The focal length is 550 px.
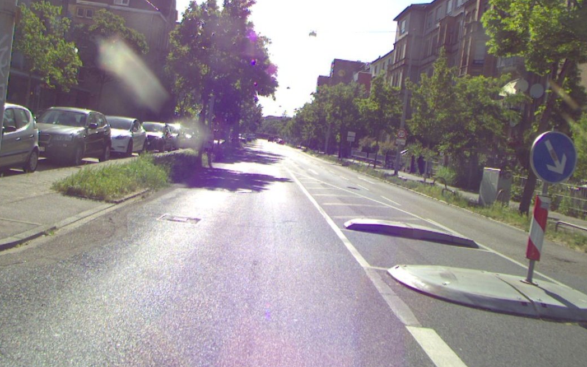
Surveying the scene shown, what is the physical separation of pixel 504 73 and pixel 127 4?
40.3 m

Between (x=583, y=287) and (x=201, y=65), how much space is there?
20.3 m

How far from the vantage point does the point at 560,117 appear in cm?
3045

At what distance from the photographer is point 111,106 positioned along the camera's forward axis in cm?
6058

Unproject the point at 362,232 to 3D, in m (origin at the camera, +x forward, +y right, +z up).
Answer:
(10.22, 1.23, -0.85)

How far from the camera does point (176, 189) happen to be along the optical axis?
13802mm

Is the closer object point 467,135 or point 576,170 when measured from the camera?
point 576,170

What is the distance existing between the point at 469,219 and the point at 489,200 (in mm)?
4965

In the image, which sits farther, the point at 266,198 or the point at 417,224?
the point at 266,198

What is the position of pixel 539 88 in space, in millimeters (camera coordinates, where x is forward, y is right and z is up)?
(38633, 16670, 6260)

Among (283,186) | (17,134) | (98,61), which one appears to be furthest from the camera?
(98,61)

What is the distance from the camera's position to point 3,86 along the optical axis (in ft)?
20.9

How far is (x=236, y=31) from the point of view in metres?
25.2

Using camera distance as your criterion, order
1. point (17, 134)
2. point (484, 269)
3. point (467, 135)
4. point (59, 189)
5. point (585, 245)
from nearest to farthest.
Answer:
point (484, 269)
point (59, 189)
point (17, 134)
point (585, 245)
point (467, 135)

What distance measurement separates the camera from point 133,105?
60709 mm

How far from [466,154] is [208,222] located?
30.5m

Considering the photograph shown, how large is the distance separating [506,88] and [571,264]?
95.1 ft

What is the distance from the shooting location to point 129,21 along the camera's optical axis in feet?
196

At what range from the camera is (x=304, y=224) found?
33.3 ft

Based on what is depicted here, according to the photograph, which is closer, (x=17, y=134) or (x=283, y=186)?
(x=17, y=134)

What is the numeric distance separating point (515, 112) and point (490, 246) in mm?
28925

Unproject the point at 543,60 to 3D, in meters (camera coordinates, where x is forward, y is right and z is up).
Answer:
(16.92, 7.44, 3.57)

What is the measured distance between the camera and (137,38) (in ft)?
162
